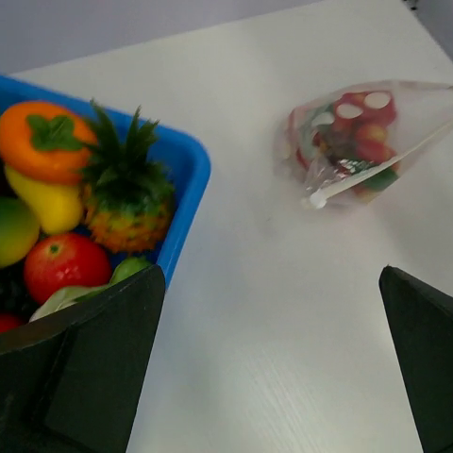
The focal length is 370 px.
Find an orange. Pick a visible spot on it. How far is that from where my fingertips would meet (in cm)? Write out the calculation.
Where the fingertips would meet: at (275, 277), depth ≈ 14.9 cm
Orange: at (42, 142), depth ≈ 33.7 cm
Ahead = object depth - fingertip depth = 33.7 - 14.9 = 18.8 cm
Right of the fingertips ≈ -21.8 cm
Down from the fingertips ≈ -10.0 cm
Total distance = √(ahead² + right² + down²) = √(18.8² + (-21.8)² + (-10.0)²) = 30.5 cm
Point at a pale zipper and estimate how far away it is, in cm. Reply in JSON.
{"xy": [361, 176], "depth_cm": 39.1}
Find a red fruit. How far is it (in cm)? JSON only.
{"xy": [67, 265], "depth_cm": 36.1}
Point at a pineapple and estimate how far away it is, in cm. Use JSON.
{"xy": [127, 203], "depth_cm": 36.2}
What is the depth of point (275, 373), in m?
0.435
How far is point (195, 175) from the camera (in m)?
0.373
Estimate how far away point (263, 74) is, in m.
0.602
